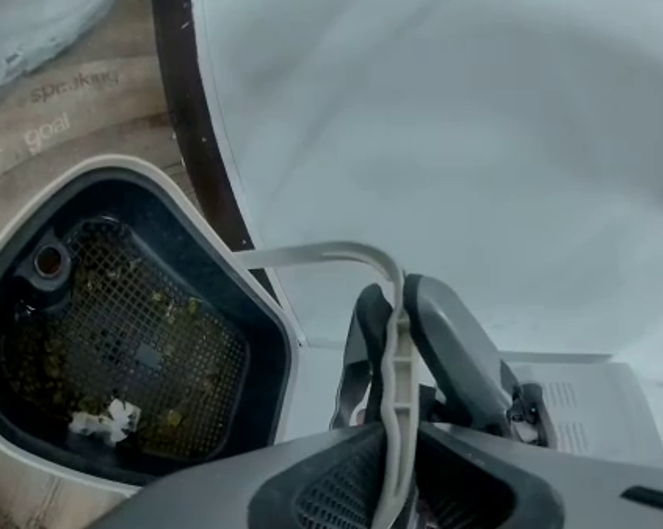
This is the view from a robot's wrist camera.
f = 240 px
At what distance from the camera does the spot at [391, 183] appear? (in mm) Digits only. 297
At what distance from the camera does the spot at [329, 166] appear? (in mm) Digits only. 314
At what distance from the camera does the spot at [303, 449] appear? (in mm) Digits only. 72
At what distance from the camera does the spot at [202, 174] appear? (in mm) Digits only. 380
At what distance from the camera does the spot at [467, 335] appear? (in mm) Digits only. 86
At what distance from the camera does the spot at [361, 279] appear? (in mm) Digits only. 394
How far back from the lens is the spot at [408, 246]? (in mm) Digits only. 333
